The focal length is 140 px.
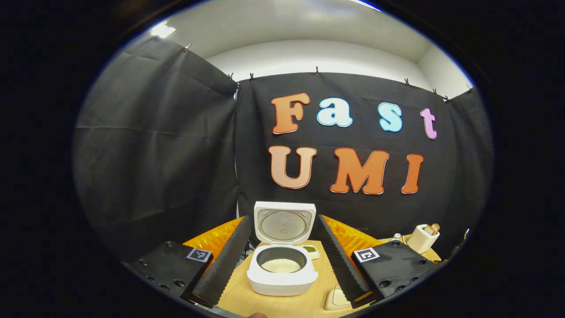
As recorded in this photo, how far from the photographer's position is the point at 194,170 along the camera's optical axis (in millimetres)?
679

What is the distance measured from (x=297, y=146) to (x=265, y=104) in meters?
0.459

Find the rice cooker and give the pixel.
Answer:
(282,265)

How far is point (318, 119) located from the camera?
0.866 m

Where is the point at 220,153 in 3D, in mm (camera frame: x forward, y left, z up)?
(897, 421, 57)

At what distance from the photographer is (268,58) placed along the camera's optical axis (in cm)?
100.1

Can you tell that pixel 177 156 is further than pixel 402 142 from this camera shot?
No

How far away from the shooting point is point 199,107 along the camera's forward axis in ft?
2.248

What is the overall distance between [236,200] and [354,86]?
1334 mm

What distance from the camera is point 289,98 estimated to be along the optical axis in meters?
0.936

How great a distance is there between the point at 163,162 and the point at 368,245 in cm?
73.2

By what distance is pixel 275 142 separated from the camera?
970 millimetres

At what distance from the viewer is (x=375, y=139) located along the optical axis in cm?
73.8

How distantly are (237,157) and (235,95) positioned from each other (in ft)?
1.971

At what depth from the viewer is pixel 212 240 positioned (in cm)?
9.1

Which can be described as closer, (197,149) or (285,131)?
(197,149)

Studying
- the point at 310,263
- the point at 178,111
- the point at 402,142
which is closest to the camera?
the point at 310,263

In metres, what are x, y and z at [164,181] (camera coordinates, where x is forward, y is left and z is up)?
(0.481, 0.540, -0.107)
